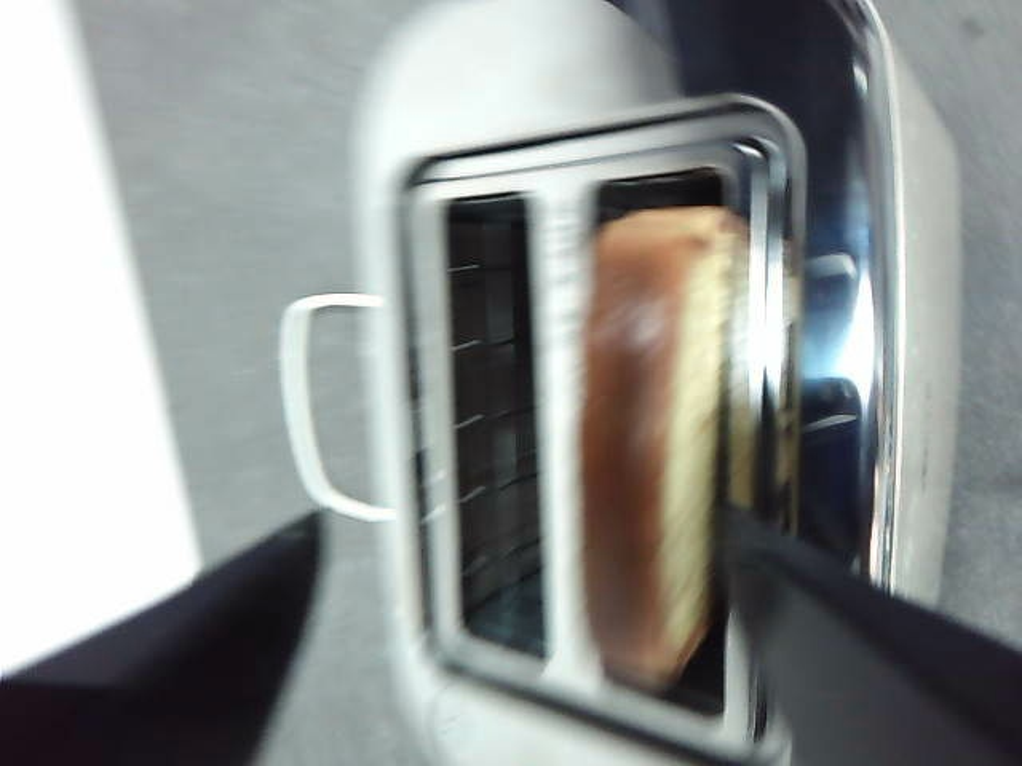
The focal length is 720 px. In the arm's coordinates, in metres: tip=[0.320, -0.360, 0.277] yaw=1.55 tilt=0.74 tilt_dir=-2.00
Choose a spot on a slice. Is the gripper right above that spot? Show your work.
Slice: pixel (655, 449)
Where the gripper would land: (623, 520)
Offset right in the picture ~ 0.007 m
Offset up in the picture ~ 0.015 m
Picture right, in the arm's axes = (cos(yaw), sin(yaw)) = (cos(1.55), sin(1.55)) = (0.021, 1.000)
Picture up, in the arm's axes = (-sin(yaw), cos(yaw)) = (-1.000, 0.021)
Move = offset right * picture right + offset up * picture up = 0.007 * (0.021, 1.000) + 0.015 * (-1.000, 0.021) = (-0.015, 0.007) m
New position = tip + move = (0.320, -0.360) + (-0.015, 0.007) = (0.305, -0.353) m
Distance to move = sqrt((-0.015)**2 + 0.007**2) = 0.017 m
Lined up (within 0.02 m)? 0.017 < 0.02, so yes
